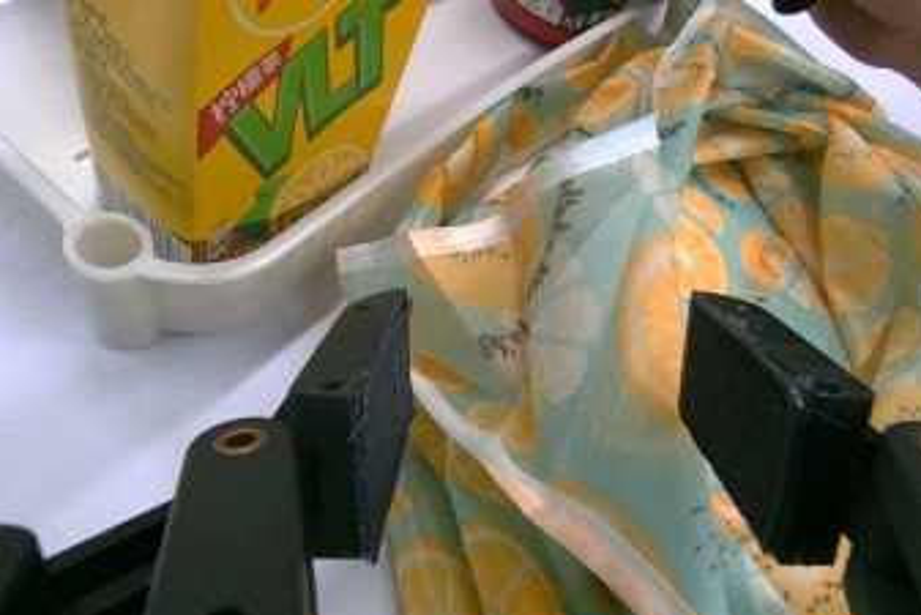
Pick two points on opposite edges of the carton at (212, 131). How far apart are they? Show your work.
Real size ≈ 7.0 cm
Opposite edges: (88, 131), (378, 131)
Size in pixels = 378 − 88 = 290 px
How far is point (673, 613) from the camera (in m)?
0.095
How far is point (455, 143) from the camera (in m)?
0.186
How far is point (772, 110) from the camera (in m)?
0.274
